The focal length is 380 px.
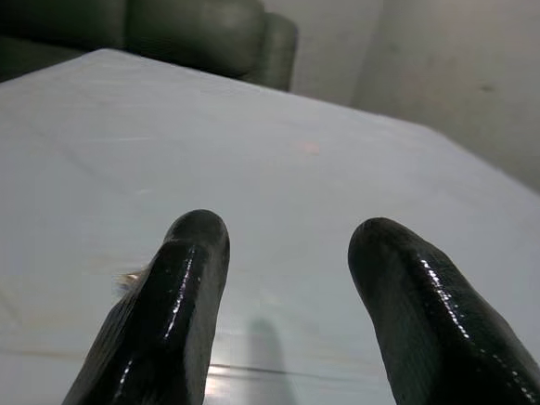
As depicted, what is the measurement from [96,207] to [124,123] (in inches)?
7.69

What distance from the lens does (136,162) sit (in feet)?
1.13

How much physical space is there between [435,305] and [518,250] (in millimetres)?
385

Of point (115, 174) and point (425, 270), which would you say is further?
point (115, 174)

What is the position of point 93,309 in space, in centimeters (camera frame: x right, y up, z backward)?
(-9.0, -5.4, -18.6)

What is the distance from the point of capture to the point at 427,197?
454mm

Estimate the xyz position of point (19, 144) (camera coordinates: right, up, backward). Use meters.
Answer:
(-0.222, 0.051, -0.322)

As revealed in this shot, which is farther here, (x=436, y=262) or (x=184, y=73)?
(x=184, y=73)

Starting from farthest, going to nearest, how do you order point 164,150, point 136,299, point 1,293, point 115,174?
point 164,150 → point 115,174 → point 1,293 → point 136,299

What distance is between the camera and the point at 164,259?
71 mm

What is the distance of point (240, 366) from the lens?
0.18 metres

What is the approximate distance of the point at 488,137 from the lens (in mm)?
914

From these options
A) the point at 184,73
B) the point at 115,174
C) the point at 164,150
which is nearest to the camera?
the point at 115,174

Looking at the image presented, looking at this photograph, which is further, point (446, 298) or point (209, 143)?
point (209, 143)

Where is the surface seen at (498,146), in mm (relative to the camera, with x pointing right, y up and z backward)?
(544, 134, -889)

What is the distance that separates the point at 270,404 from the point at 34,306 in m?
0.12

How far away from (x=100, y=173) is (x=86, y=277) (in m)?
0.13

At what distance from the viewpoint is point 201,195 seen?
0.32m

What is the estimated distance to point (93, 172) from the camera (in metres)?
0.31

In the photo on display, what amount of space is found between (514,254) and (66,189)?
0.41m

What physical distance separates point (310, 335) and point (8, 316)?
150mm

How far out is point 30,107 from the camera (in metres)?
0.40

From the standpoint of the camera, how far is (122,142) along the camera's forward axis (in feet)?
1.23
